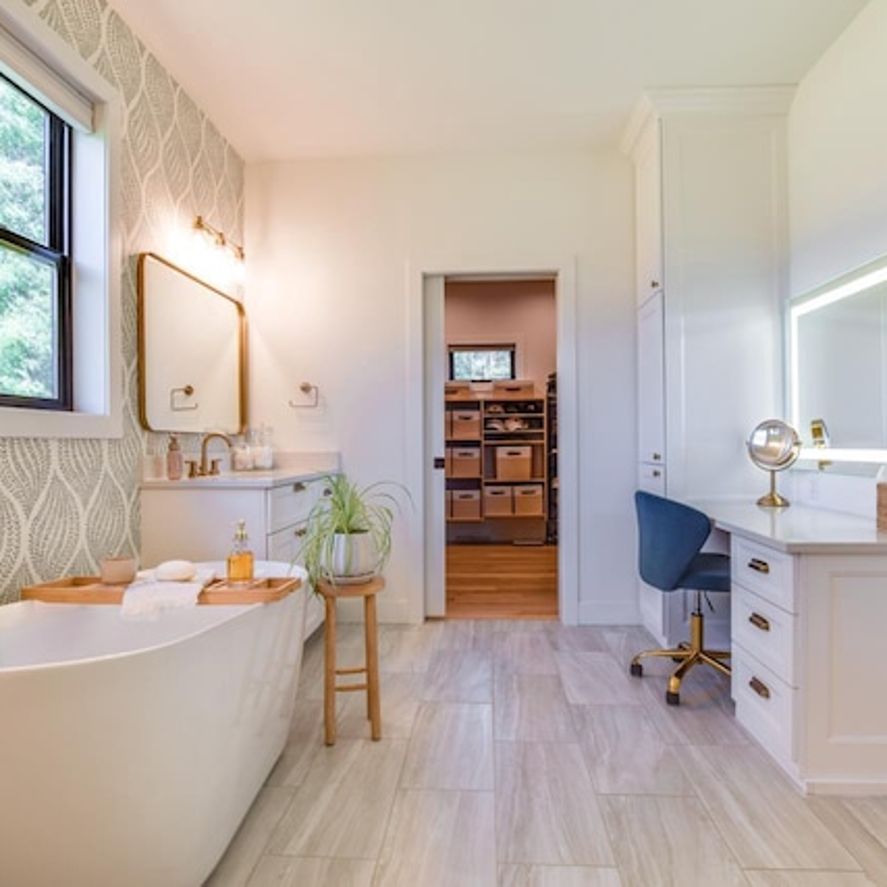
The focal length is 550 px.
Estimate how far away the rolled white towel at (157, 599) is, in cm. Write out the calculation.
Endpoints: (122, 599), (198, 599)
Real size ≈ 21.8 cm
Size in pixels = 198 − 122 = 76 px
Distance = focal length × real size / size in pixels = 550 × 21.8 / 76 = 157.8 cm
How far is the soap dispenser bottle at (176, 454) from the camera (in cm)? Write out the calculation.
Endpoints: (175, 435), (175, 480)
Real size ≈ 19.6 cm
Size in pixels = 480 − 435 = 45 px
Distance = focal length × real size / size in pixels = 550 × 19.6 / 45 = 239.6 cm
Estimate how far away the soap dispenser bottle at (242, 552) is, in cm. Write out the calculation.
Endpoints: (240, 520), (240, 584)
Real size ≈ 19.8 cm
Size in pixels = 584 − 520 = 64 px
Distance = focal length × real size / size in pixels = 550 × 19.8 / 64 = 170.2 cm
